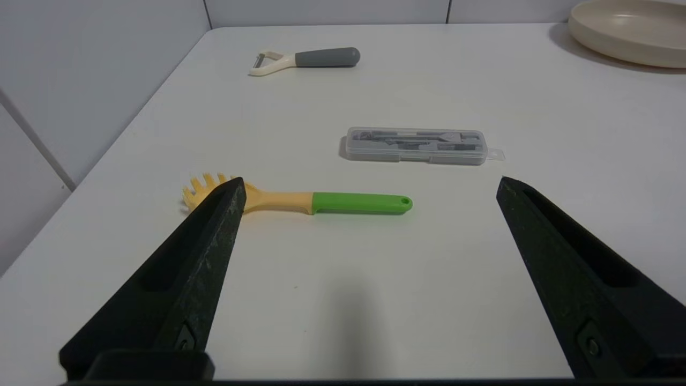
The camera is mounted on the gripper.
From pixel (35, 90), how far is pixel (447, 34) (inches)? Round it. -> roughly 21 inches
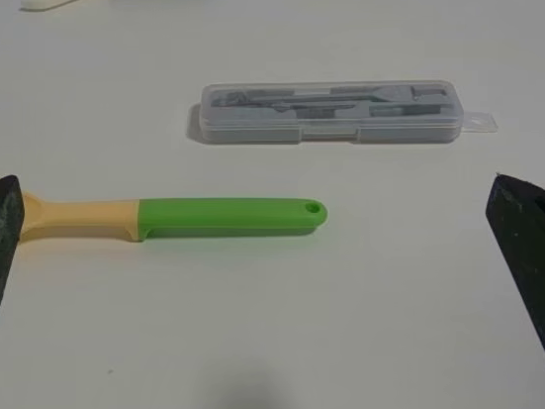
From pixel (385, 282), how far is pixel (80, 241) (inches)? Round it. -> roughly 5 inches
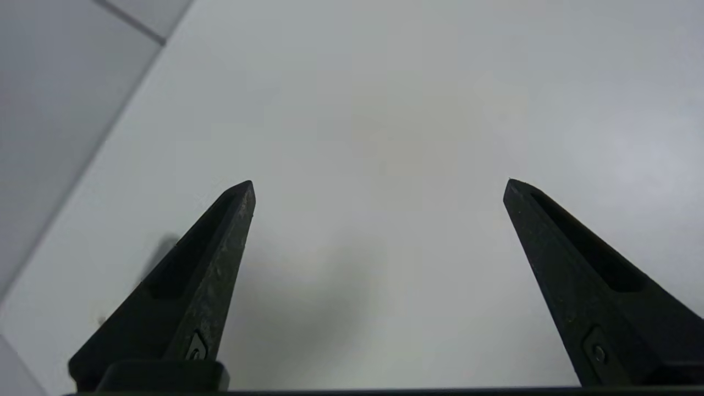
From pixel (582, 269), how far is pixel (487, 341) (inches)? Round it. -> roughly 10 inches
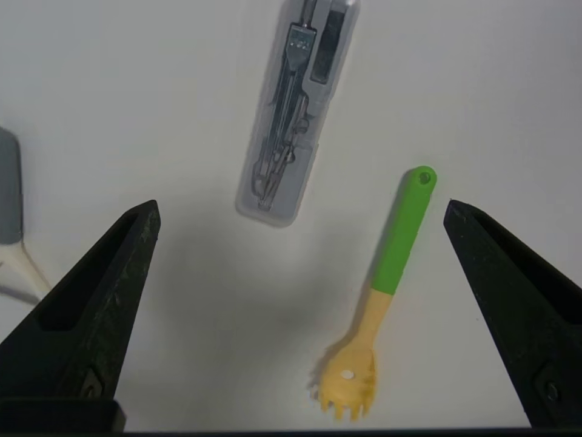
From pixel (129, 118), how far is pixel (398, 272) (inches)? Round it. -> roughly 8 inches
